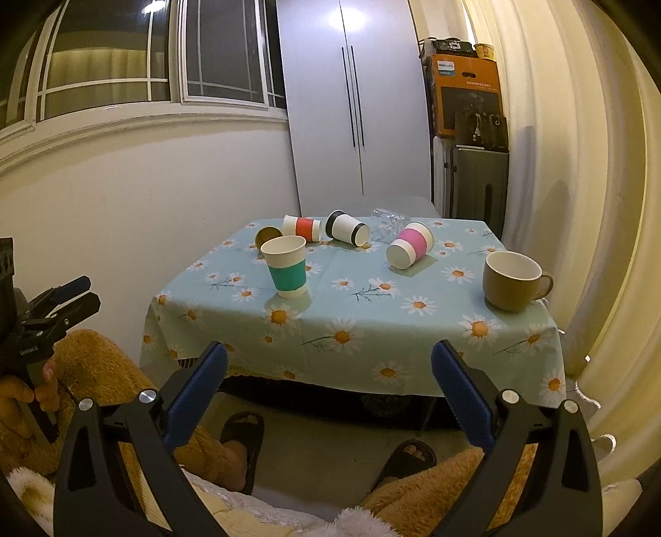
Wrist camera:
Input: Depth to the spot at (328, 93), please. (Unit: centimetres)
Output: 145.8 cm
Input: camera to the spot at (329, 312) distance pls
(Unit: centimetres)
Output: 38.4 cm
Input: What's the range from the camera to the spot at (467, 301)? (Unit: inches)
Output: 14.1 in
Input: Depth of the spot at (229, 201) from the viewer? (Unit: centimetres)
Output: 119.0 cm
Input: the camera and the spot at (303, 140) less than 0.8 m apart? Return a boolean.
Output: false
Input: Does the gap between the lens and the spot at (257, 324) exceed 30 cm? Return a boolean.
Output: true
